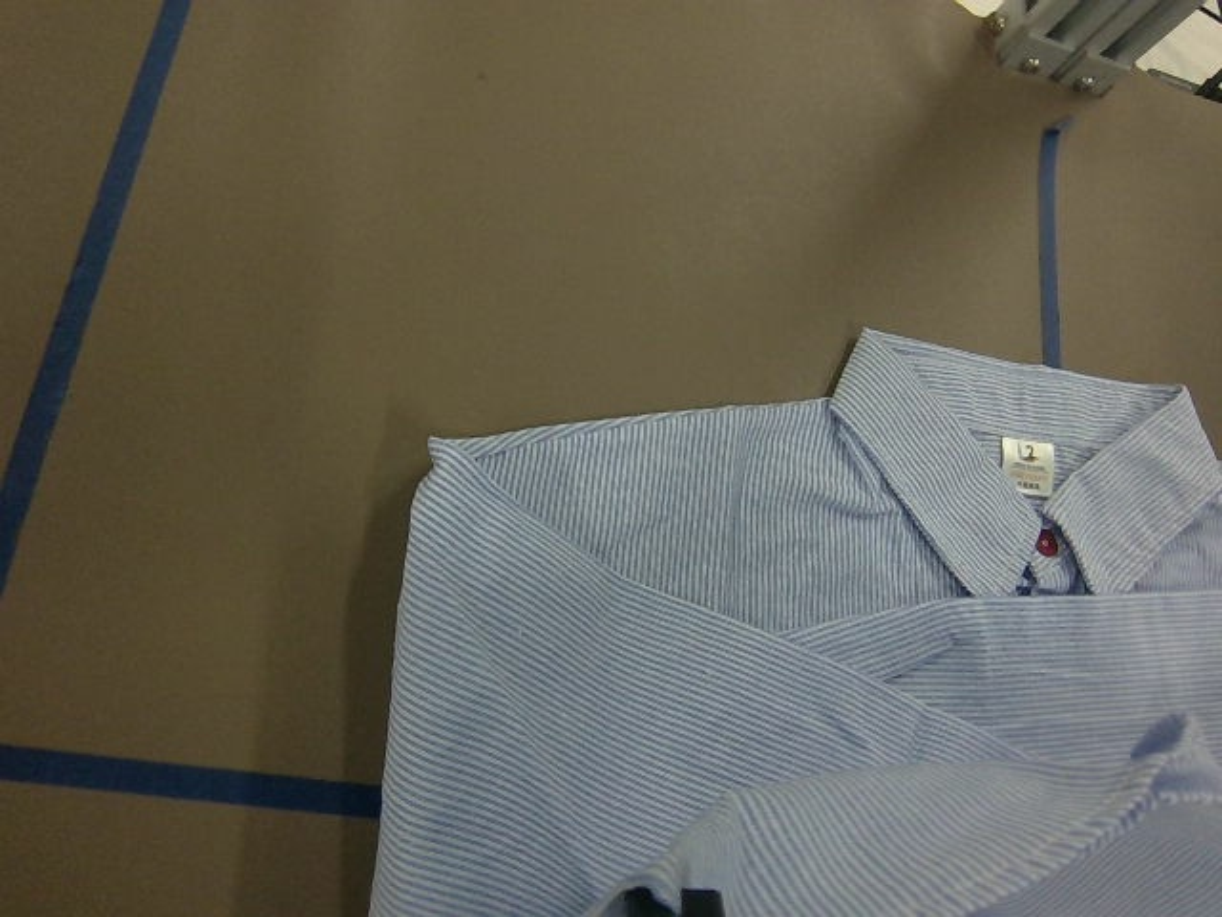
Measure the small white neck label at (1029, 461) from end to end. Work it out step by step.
Physical span: about 2.3 cm
Endpoints: (1029, 442), (1029, 493)
Span in the image = 493 - 442 = 51 px
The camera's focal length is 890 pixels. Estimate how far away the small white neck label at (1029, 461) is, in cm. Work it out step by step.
Depth = focal length * physical span / span in the image = 890 * 2.3 / 51 = 40.1 cm
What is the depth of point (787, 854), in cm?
21.8
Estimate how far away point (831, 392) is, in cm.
37.7
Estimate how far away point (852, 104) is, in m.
0.42
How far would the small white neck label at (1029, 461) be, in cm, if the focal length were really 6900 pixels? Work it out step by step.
Depth = focal length * physical span / span in the image = 6900 * 2.3 / 51 = 311.2 cm
